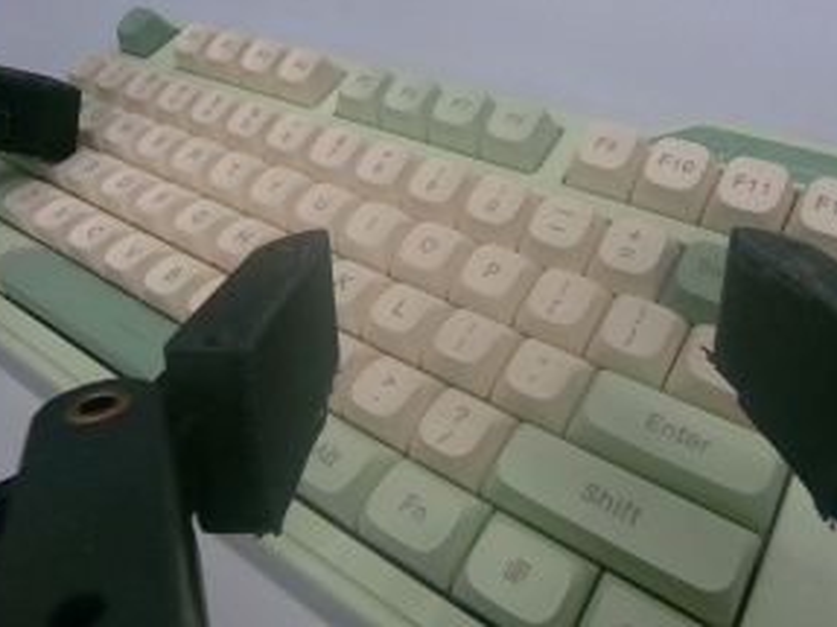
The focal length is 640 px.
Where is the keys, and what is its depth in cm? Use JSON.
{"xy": [479, 304], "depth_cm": 15.3}
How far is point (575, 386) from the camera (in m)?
0.134
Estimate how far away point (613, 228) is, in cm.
15.2
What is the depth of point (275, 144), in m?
0.196
